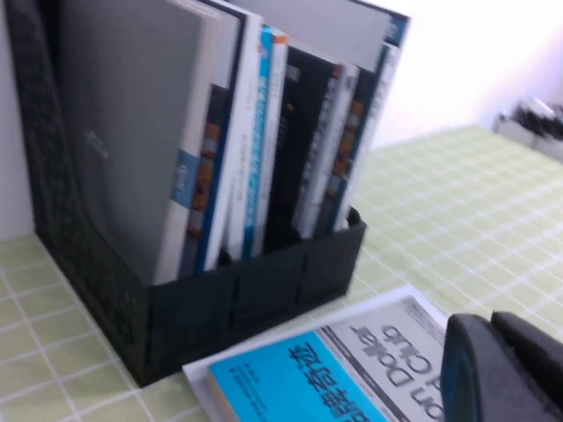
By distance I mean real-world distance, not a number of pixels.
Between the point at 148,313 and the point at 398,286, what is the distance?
0.33 meters

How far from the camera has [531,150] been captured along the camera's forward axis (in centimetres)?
111.6

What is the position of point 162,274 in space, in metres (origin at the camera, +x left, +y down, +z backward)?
(0.102, 0.049, -0.452)

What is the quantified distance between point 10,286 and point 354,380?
1.147 feet

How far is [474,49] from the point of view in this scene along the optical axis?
3.467 ft

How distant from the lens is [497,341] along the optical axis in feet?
0.32

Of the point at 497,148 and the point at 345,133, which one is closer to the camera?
the point at 345,133

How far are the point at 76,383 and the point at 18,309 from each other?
0.11 meters

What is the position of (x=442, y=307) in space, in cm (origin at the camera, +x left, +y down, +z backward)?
(-18.3, 10.5, -62.2)

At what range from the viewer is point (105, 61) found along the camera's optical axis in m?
0.45

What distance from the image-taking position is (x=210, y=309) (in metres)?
0.46

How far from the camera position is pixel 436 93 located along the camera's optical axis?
105.0 cm

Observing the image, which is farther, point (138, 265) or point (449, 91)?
point (449, 91)

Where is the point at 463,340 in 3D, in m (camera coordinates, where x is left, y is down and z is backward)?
(-0.034, 0.024, -0.102)

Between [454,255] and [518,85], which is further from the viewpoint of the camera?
[518,85]

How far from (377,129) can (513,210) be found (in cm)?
27.3

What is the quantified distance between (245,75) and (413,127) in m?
0.73

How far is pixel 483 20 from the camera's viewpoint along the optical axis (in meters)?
1.02

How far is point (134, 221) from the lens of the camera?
0.47 metres

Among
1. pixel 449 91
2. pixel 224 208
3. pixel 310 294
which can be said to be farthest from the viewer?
pixel 449 91

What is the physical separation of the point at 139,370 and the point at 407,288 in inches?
12.72

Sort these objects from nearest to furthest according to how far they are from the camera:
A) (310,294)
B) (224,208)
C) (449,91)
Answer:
1. (224,208)
2. (310,294)
3. (449,91)

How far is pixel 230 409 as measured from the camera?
0.42 metres
